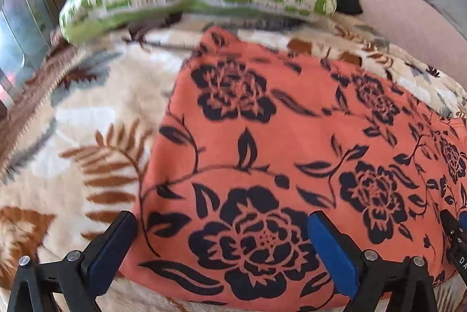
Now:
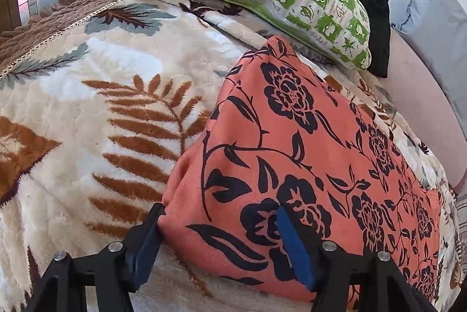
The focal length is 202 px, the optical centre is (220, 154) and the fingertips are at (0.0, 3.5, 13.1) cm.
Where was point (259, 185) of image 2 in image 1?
[198, 212]
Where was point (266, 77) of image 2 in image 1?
[199, 84]
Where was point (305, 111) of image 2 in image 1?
[256, 99]
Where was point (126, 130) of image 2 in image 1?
[96, 187]
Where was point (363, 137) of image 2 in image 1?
[347, 93]
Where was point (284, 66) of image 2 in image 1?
[222, 60]
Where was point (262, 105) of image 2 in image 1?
[196, 120]
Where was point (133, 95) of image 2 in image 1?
[96, 152]
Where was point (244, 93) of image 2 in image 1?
[173, 117]
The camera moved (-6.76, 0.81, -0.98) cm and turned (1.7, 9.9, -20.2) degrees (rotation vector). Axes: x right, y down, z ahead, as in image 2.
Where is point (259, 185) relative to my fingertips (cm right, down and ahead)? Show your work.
Same point in image 1: (198, 212)
Lens distortion: small
With the camera's turn undone = (198, 212) rotated by (-1.7, -9.9, 20.2) degrees = (141, 203)
Disparity in x = 141 - 259 = -118 px
Pixels from centre = 141 - 220 = -79 px
Depth = (focal length · move right - pixels from centre · move ahead) / disparity = (202 · (-6.76) - (-79) · (-0.98)) / (-118) = (-1365.52 - 77.42) / (-118) = -1442.94 / (-118) = 12.2 cm
Right of the camera = (x - centre x) · depth / focal length = (259 - 220) · 12.2 / 202 = 2.4 cm
Down from the camera = (y - centre y) · depth / focal length = (185 - 154) · 12.2 / 202 = 1.9 cm
From the fingertips = (right, down, depth) - fingertips = (2.4, 1.9, 12.2) - (0.0, 3.5, 13.1) = (2.4, -1.6, -0.9) cm
Between the fingers? maybe
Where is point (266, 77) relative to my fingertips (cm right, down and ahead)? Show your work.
Same point in image 1: (199, 84)
Lens distortion: small
With the camera's turn undone = (199, 84) rotated by (-1.7, -9.9, 20.2) degrees = (189, 80)
Disparity in x = 189 - 266 = -77 px
Pixels from centre = 189 - 220 = -31 px
Depth = (focal length · move right - pixels from centre · move ahead) / disparity = (202 · (-6.76) - (-31) · (-0.98)) / (-77) = (-1365.52 - 30.38) / (-77) = -1395.9 / (-77) = 18.1 cm
Right of the camera ≈ 4.5 cm
Down from the camera ≈ -7.4 cm
From the fingertips = (right, down, depth) - fingertips = (4.5, -7.4, 18.1) - (0.0, 3.5, 13.1) = (4.5, -10.9, 5.0) cm
Between the fingers? no
